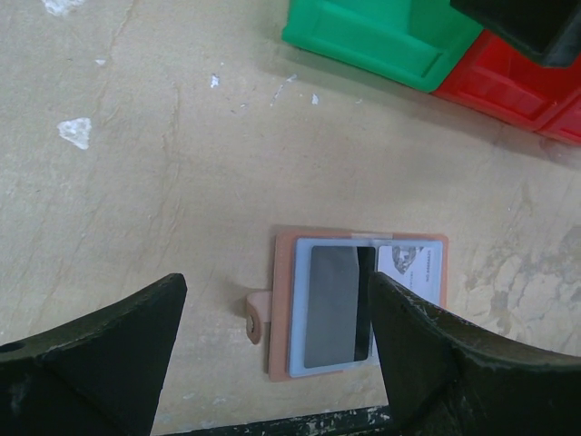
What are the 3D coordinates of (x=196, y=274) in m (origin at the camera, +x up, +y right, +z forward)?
(-0.034, -0.062, 0.224)

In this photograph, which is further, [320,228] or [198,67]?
[320,228]

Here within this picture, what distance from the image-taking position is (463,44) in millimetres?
230

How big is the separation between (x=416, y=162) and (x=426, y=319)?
0.221 meters

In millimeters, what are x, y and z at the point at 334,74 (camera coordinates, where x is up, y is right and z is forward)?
(107, 29, 256)

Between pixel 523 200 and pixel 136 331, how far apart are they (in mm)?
369

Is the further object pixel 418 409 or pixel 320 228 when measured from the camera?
pixel 320 228

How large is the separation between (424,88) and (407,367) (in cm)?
21.6

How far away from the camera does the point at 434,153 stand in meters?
0.297

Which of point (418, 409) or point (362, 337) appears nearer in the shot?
point (418, 409)

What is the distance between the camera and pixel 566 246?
37.6 cm

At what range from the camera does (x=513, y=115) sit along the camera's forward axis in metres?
0.286

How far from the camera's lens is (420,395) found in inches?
3.47

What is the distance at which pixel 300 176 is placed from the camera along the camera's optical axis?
249 millimetres

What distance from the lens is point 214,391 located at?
0.760ft

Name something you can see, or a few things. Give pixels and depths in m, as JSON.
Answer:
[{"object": "pale printed card", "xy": [408, 263], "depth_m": 0.274}, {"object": "dark card", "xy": [336, 304], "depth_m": 0.250}]

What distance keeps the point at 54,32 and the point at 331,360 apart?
0.262 meters

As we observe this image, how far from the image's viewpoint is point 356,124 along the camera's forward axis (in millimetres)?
265
